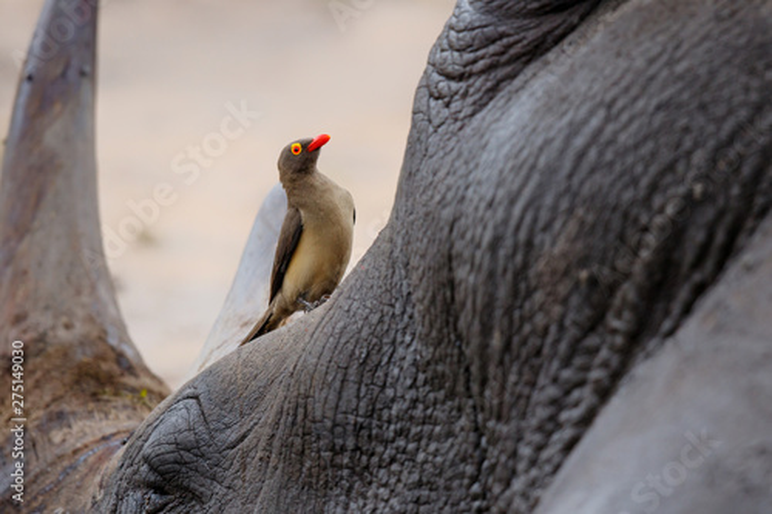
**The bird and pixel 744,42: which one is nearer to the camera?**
pixel 744,42

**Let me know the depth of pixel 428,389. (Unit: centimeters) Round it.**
about 75 cm

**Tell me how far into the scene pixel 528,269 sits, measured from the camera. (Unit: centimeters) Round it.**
about 70 cm

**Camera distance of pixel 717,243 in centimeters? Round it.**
about 66 cm

